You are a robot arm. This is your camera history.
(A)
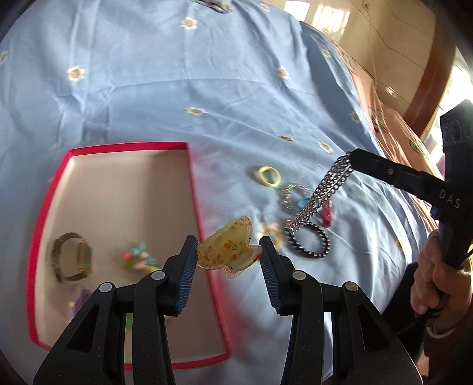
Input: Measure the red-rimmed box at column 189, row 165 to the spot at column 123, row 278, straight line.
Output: 0.167 metres
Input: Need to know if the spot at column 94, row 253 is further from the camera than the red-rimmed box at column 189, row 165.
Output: No
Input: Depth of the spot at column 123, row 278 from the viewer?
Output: 0.154 metres
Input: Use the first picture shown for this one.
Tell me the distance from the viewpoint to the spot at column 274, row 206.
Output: 0.260 metres
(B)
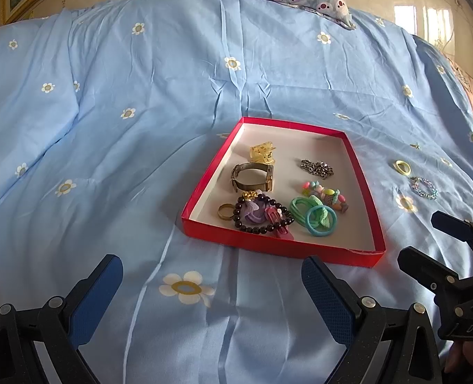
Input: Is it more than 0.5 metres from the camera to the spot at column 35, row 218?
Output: No
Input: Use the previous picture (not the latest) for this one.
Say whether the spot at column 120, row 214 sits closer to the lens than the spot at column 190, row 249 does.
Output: No
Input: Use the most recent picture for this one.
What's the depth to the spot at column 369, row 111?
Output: 0.496 metres
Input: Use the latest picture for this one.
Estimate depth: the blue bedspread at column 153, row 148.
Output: 0.381 metres
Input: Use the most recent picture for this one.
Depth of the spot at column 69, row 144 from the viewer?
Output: 0.443 metres
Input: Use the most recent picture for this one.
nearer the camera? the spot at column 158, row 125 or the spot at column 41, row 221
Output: The spot at column 41, row 221
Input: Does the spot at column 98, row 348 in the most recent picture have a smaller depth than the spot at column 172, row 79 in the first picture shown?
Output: Yes
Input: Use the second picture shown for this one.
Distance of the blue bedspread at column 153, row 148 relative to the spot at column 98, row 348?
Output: 0.348 metres
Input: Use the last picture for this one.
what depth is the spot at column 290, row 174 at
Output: 0.309 metres
